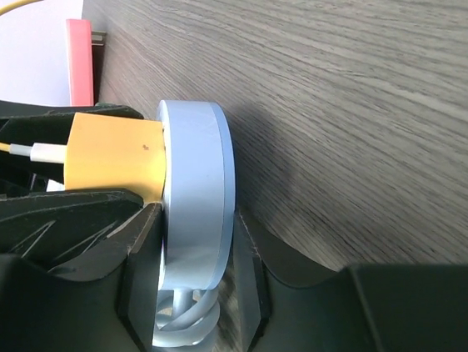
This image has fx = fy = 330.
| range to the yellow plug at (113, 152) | 13.8 cm. |
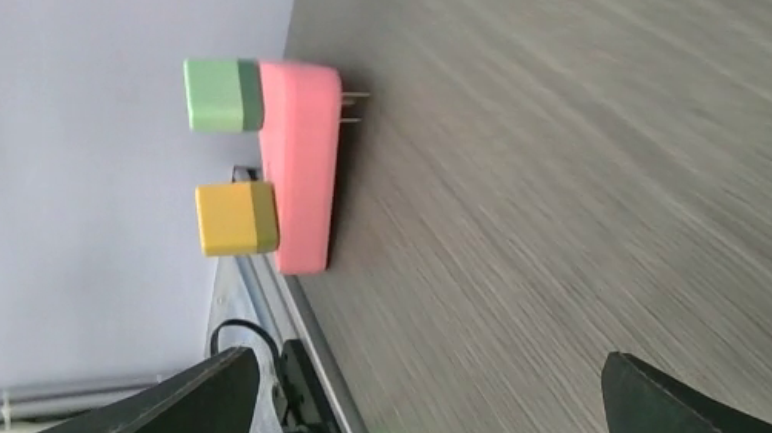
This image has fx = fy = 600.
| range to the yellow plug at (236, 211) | 36.5 cm. |
